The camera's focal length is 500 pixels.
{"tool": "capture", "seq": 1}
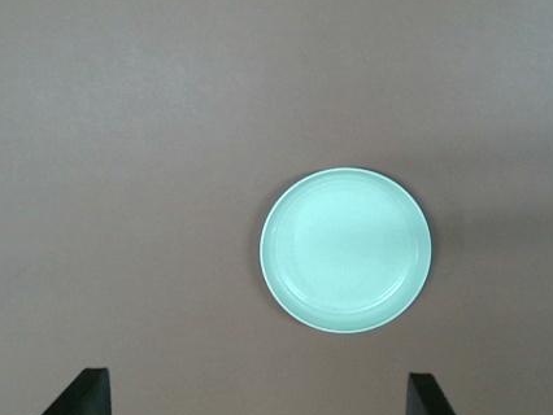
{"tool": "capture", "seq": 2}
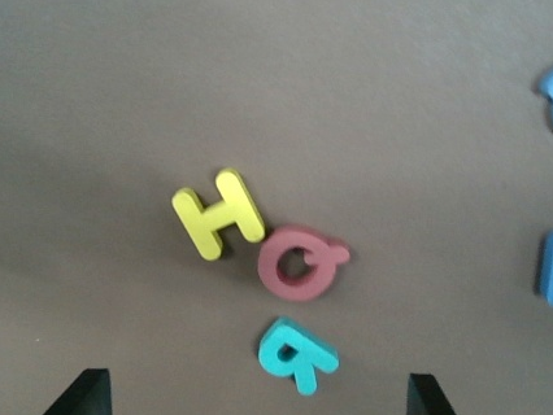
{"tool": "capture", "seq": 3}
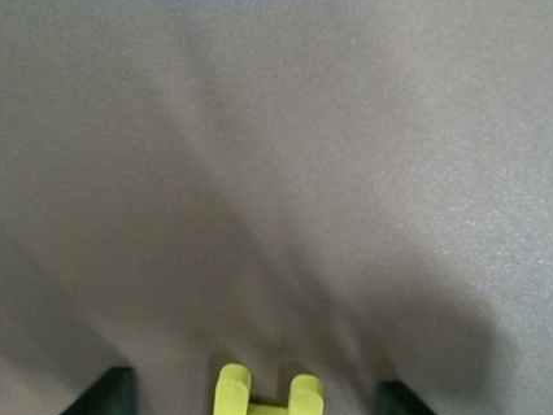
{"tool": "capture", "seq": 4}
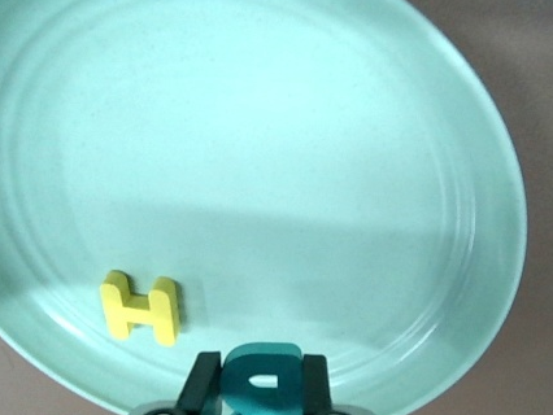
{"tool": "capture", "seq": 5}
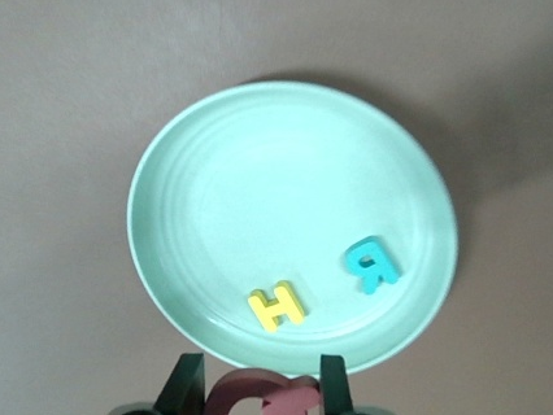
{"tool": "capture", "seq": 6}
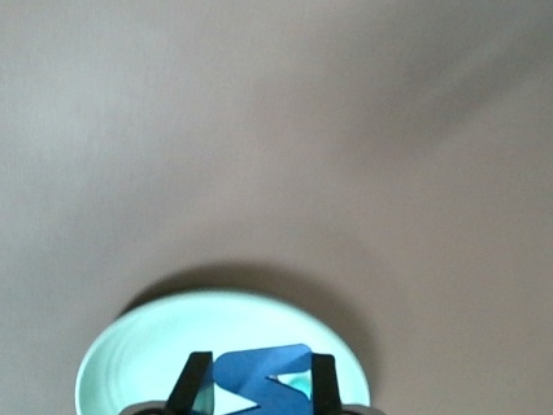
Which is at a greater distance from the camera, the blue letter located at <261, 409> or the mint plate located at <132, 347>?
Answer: mint plate
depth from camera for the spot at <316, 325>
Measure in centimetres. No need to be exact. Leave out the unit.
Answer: 32
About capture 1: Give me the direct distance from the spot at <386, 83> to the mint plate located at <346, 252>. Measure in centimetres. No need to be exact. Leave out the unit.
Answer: 20
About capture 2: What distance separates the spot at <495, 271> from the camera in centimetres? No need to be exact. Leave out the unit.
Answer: 22
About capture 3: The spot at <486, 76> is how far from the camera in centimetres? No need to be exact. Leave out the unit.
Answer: 12
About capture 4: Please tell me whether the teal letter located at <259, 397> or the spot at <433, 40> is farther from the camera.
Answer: teal letter located at <259, 397>
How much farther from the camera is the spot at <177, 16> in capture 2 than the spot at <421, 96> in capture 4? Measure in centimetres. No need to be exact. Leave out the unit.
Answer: 4
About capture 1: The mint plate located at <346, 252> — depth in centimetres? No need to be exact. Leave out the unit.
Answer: 61
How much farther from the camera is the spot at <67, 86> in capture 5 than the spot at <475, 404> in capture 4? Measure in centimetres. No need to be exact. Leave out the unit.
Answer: 9
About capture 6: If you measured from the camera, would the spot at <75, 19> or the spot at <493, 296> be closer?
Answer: spot at <75, 19>
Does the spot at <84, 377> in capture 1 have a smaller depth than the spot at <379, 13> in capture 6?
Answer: yes
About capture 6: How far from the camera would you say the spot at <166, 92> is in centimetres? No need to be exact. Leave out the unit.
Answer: 28
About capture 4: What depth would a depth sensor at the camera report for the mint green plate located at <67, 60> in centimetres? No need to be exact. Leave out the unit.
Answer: 16
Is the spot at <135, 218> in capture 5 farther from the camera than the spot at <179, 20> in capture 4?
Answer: yes
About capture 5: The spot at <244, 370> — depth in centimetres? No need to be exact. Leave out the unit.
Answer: 15
